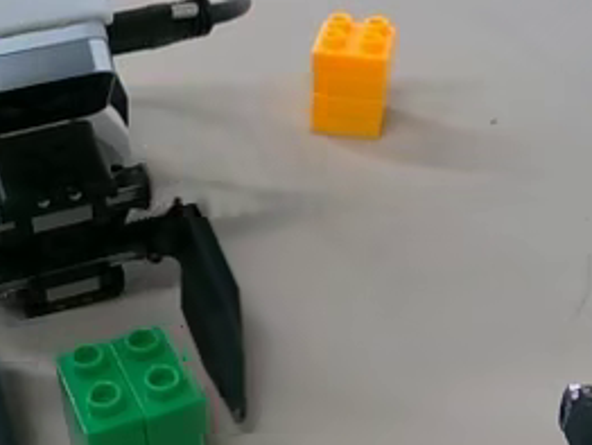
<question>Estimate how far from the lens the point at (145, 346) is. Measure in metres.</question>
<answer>0.228</answer>
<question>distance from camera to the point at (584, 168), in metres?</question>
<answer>0.379</answer>
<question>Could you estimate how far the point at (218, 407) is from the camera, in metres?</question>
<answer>0.263</answer>
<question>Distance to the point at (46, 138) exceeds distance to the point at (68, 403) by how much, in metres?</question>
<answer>0.047</answer>
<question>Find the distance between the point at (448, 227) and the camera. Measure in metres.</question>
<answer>0.342</answer>
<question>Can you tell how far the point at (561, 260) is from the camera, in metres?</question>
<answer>0.328</answer>
